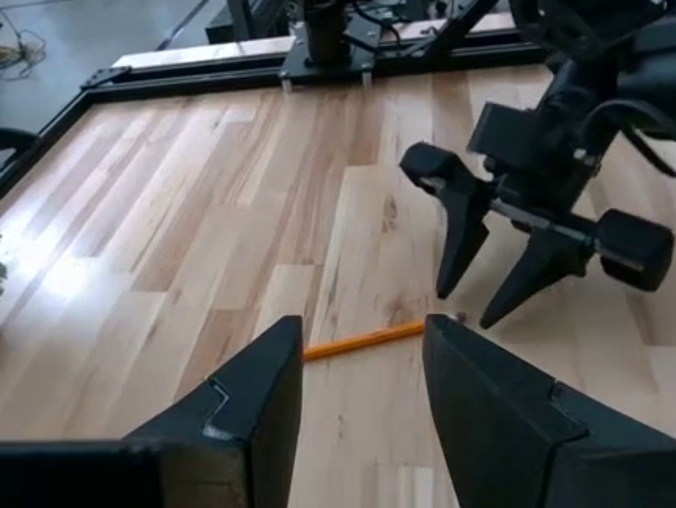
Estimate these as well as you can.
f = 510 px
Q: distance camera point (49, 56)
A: 3687 millimeters
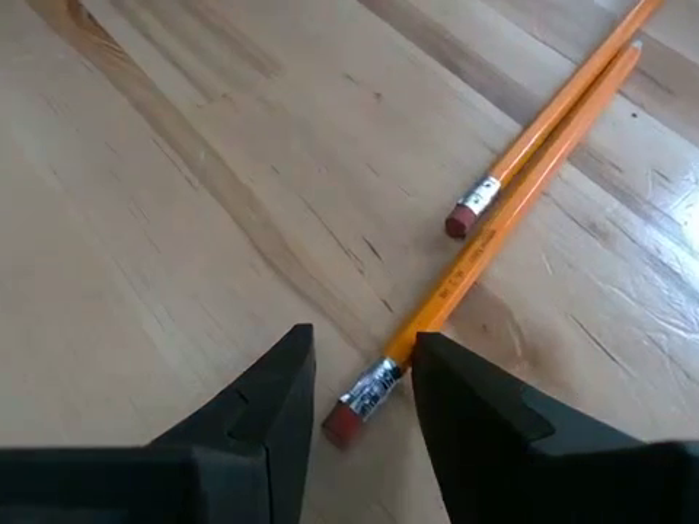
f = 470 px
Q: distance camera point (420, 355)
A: 88 millimeters
